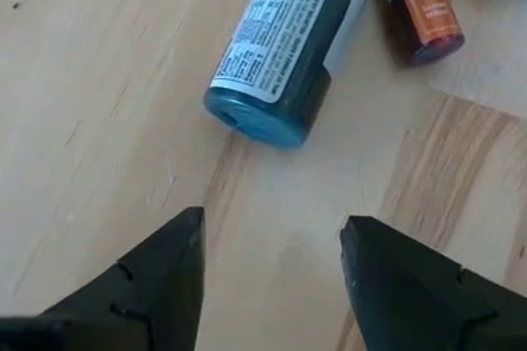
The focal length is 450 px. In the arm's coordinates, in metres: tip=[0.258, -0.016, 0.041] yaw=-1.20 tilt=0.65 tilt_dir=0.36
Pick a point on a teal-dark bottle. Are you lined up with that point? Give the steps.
Teal-dark bottle: pixel (292, 18)
Where the gripper would land, going straight down: (264, 251)
Error right in the picture ≈ 0.007 m
Error up in the picture ≈ 0.068 m
Picture right, in the arm's axes = (cos(yaw), sin(yaw)) = (cos(-1.20), sin(-1.20)) = (0.362, -0.932)
Picture up, in the arm's axes = (-sin(yaw), cos(yaw)) = (0.932, 0.362)
Move = error right × picture right + error up × picture up = 0.007 × (0.362, -0.932) + 0.068 × (0.932, 0.362) = (0.066, 0.018) m
New position = tip + move = (0.258, -0.016) + (0.066, 0.018) = (0.324, 0.002) m
Distance to move = √(0.066² + 0.018²) = 0.068 m
Lined up (within 0.02 m)? 0.068 ≥ 0.02, so no
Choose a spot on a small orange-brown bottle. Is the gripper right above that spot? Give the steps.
Small orange-brown bottle: pixel (424, 10)
Where the gripper would land, going straight down: (264, 251)
Error right in the picture ≈ 0.056 m
Error up in the picture ≈ 0.081 m
Picture right, in the arm's axes = (cos(yaw), sin(yaw)) = (cos(-1.20), sin(-1.20)) = (0.362, -0.932)
Picture up, in the arm's axes = (-sin(yaw), cos(yaw)) = (0.932, 0.362)
Move = error right × picture right + error up × picture up = 0.056 × (0.362, -0.932) + 0.081 × (0.932, 0.362) = (0.096, -0.023) m
New position = tip + move = (0.258, -0.016) + (0.096, -0.023) = (0.354, -0.039) m
Distance to move = √(0.096² + (-0.023)²) = 0.099 m
Lined up (within 0.02 m)? 0.099 ≥ 0.02, so no
